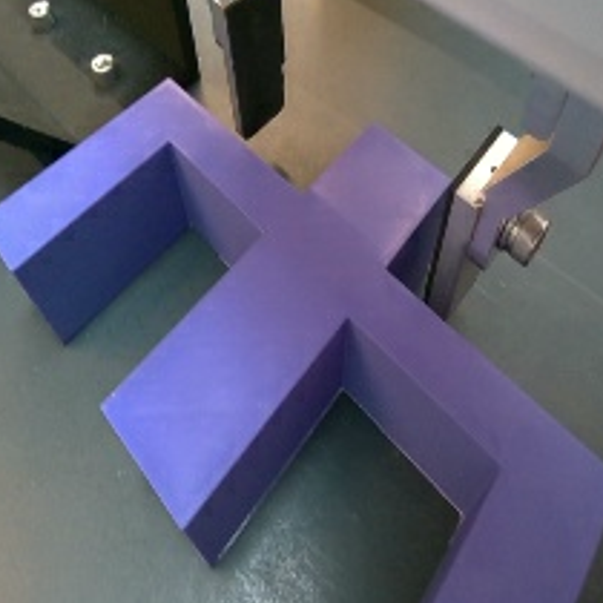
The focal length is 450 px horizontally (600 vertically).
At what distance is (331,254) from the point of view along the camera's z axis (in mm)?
120

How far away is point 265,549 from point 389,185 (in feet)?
0.27

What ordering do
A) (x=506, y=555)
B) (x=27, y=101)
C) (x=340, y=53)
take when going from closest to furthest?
(x=506, y=555), (x=27, y=101), (x=340, y=53)

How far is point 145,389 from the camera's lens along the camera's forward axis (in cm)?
10.4

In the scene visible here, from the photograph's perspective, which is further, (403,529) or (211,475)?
(403,529)

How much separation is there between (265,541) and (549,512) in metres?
0.07

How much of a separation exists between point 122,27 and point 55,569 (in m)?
0.18

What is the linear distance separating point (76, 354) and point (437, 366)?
110mm

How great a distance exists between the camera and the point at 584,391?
0.433 ft

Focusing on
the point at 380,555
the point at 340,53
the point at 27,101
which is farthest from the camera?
the point at 340,53

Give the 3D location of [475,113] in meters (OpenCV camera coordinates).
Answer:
(0.075, -0.061, 0.187)

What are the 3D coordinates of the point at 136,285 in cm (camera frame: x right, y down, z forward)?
(-5.6, -0.4, 15.5)

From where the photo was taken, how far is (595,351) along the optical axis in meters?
0.14

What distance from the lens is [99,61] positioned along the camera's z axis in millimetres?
189

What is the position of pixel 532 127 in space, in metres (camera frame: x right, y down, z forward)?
(0.053, -0.030, 0.099)

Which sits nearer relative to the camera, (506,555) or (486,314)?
(506,555)

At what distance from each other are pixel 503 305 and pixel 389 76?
99 millimetres

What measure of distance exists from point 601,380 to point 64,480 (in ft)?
0.52

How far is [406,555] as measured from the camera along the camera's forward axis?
0.12m

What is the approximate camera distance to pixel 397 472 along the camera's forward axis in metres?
0.12

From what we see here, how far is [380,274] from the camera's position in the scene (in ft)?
0.38

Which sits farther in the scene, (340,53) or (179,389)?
(340,53)

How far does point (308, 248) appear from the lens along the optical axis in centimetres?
12.1
